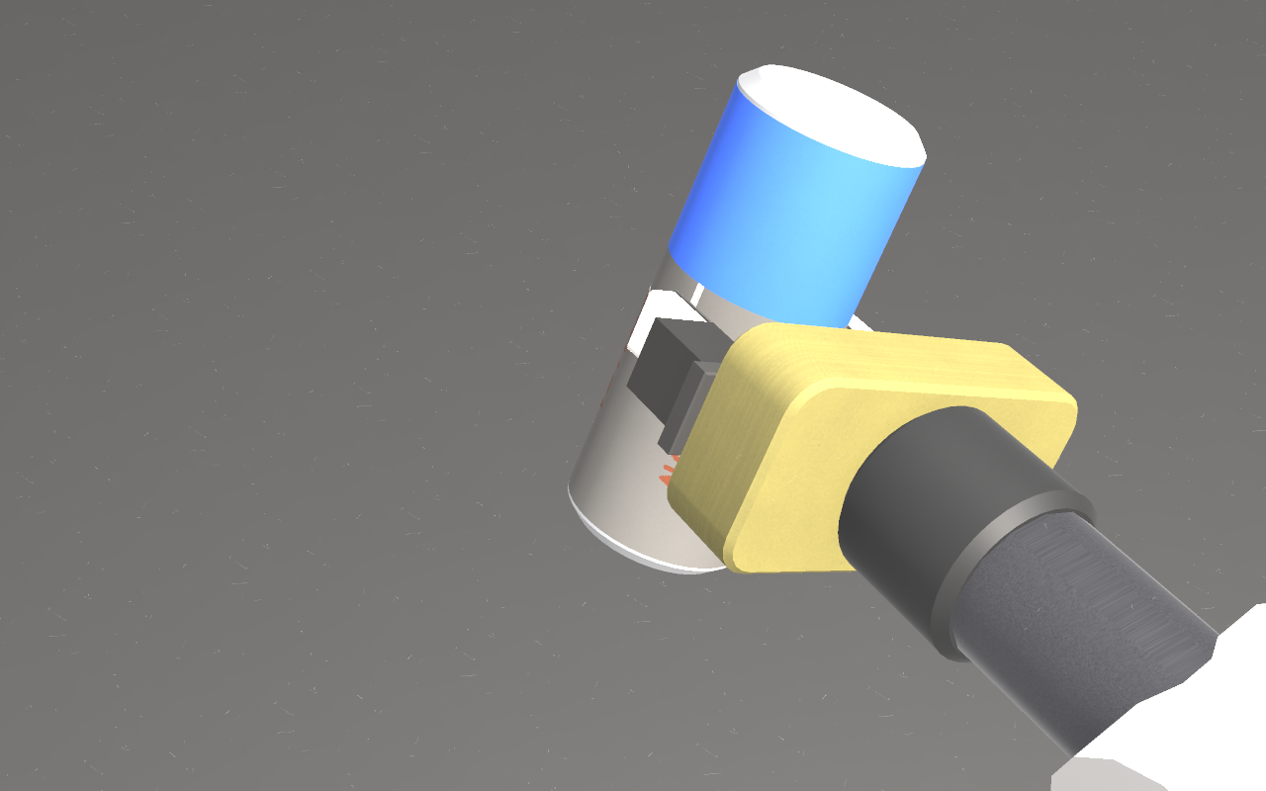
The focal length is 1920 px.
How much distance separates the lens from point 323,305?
1.841 meters

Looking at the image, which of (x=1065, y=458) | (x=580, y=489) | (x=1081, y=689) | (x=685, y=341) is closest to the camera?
(x=1081, y=689)

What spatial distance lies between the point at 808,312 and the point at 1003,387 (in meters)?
0.054

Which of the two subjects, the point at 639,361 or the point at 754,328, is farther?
the point at 639,361

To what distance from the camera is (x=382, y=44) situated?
6.863 ft

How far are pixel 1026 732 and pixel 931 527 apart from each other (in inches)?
46.50

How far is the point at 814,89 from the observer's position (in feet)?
1.638

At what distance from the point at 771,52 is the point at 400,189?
17.77 inches

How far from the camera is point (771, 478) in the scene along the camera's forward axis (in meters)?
0.440

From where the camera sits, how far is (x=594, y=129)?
2015 millimetres

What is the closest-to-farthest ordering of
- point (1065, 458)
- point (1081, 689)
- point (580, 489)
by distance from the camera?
point (1081, 689), point (580, 489), point (1065, 458)

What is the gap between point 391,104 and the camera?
6.660 feet

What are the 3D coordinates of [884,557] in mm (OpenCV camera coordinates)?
(58, 37, 445)

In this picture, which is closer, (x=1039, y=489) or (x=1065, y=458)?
(x=1039, y=489)

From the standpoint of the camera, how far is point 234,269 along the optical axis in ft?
6.127

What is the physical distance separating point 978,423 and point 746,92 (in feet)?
0.342

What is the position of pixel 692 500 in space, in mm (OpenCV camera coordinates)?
(14, 25, 456)

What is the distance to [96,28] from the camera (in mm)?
2095

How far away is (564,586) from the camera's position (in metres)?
1.639

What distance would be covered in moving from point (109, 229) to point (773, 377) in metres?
1.567

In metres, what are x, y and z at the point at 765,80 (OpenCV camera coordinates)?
(0.034, -0.080, 0.487)

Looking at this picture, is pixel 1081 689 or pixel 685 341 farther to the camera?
pixel 685 341

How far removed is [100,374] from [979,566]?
146.5cm
